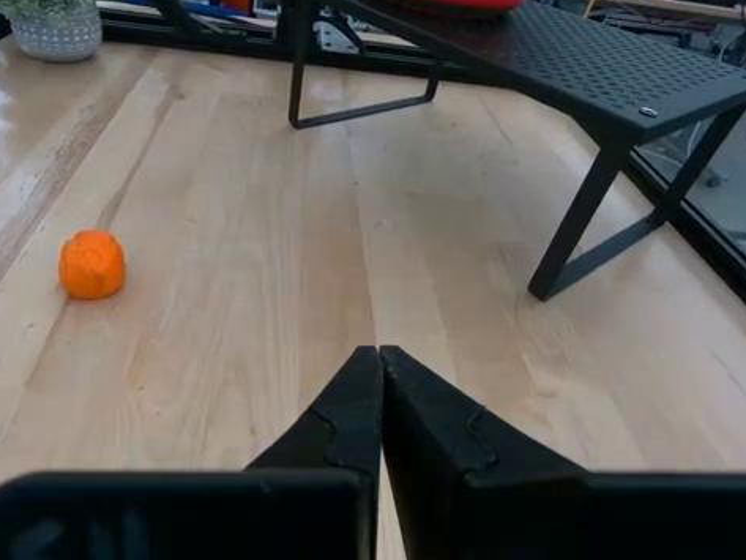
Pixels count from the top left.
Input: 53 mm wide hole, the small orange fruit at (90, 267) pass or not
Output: Yes
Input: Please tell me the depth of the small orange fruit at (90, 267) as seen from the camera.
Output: Approximately 30 cm
